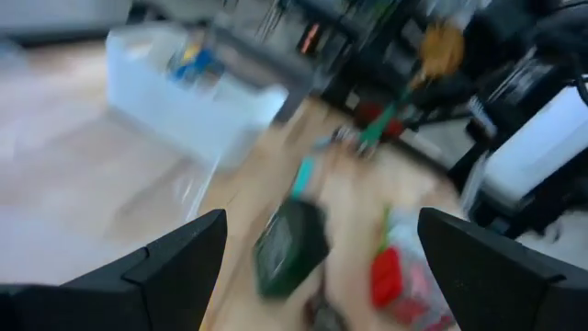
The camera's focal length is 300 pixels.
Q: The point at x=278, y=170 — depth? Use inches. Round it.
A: Roughly 17 inches.
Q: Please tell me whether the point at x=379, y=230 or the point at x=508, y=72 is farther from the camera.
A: The point at x=379, y=230.
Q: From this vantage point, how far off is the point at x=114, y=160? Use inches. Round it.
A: Roughly 12 inches.
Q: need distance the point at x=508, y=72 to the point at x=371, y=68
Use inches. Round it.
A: Roughly 14 inches.
